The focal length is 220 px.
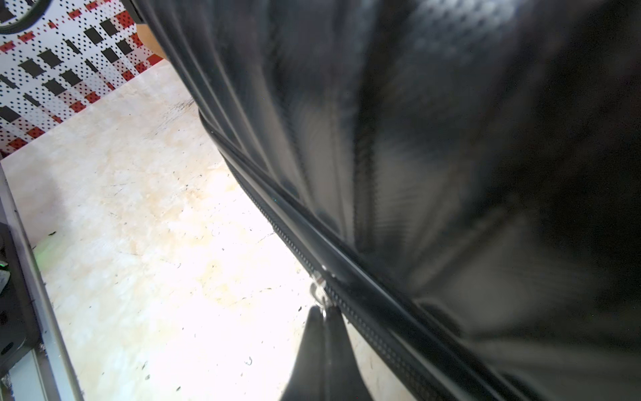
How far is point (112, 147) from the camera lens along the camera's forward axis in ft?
1.195

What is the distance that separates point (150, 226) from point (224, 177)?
10.0 cm

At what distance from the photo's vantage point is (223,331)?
200mm

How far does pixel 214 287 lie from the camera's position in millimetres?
221

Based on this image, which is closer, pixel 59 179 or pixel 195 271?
pixel 195 271

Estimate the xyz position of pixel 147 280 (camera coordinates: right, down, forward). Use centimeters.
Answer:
(-18.2, 8.0, 23.6)

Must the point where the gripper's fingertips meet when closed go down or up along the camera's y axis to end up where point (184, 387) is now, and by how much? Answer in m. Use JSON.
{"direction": "down", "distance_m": 0.093}

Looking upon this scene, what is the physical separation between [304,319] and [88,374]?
0.646 ft

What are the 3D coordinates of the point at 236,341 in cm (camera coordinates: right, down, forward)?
(-7.2, 11.5, 19.4)

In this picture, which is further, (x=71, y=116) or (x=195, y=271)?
(x=71, y=116)

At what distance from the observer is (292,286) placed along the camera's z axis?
210mm

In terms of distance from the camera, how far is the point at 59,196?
0.322 m

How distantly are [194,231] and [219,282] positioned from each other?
71 millimetres

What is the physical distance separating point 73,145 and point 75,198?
0.444 feet

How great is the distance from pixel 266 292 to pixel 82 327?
0.188m

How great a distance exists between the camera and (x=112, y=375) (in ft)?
0.640

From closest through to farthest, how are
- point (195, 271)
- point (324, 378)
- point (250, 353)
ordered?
1. point (324, 378)
2. point (250, 353)
3. point (195, 271)

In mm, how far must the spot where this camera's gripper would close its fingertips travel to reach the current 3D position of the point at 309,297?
113

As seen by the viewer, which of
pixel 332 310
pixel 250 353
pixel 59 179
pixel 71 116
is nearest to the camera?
pixel 332 310

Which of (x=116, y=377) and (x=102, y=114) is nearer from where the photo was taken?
(x=116, y=377)

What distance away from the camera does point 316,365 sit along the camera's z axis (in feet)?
0.223

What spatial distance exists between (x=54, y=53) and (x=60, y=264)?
39.9cm

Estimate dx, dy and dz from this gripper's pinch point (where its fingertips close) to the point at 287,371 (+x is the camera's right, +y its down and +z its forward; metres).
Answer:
(-0.026, 0.077, 0.083)

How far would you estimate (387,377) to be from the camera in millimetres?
167

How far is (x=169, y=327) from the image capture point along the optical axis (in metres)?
0.208

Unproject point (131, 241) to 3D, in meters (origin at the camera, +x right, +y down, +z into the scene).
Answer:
(-0.222, 0.047, 0.263)

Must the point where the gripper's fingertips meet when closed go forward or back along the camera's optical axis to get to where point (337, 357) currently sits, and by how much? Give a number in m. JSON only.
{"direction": "back", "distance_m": 0.025}
